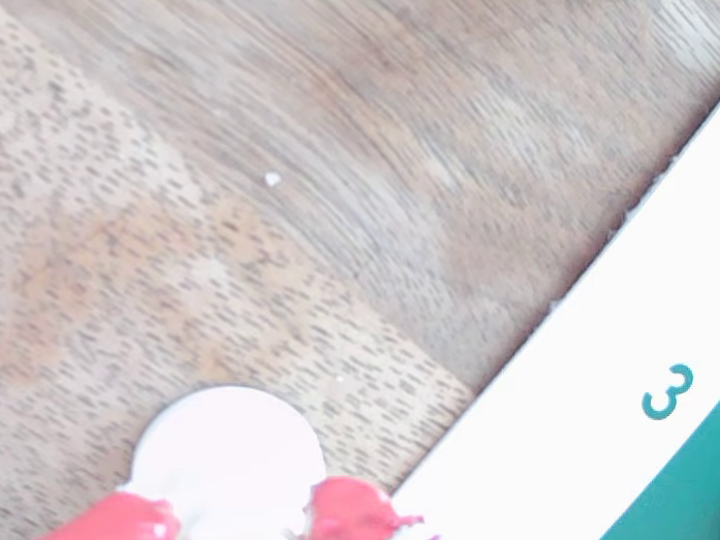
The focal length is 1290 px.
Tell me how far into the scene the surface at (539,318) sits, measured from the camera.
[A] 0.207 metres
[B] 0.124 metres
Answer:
[B] 0.124 metres
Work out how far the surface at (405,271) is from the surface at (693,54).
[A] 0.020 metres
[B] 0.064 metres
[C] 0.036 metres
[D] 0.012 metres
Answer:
[C] 0.036 metres
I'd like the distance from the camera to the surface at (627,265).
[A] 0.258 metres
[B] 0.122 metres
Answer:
[B] 0.122 metres
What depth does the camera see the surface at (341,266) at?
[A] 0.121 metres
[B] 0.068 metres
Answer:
[A] 0.121 metres
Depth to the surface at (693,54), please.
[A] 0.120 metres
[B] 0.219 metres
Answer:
[A] 0.120 metres
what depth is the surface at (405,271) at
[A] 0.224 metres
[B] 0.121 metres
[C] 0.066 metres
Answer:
[B] 0.121 metres
